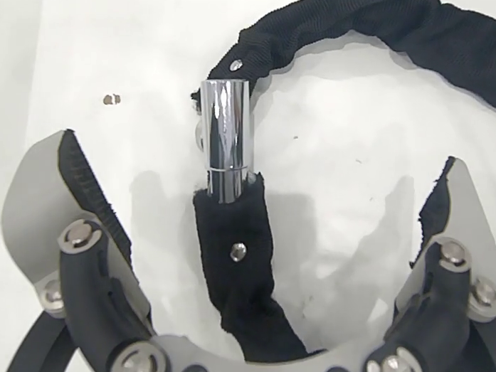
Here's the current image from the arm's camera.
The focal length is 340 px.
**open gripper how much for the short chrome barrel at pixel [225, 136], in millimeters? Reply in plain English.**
In reality, the short chrome barrel at pixel [225, 136] is 20 mm wide.

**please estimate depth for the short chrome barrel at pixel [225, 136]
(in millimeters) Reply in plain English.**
The short chrome barrel at pixel [225, 136] has a depth from the camera of 129 mm.

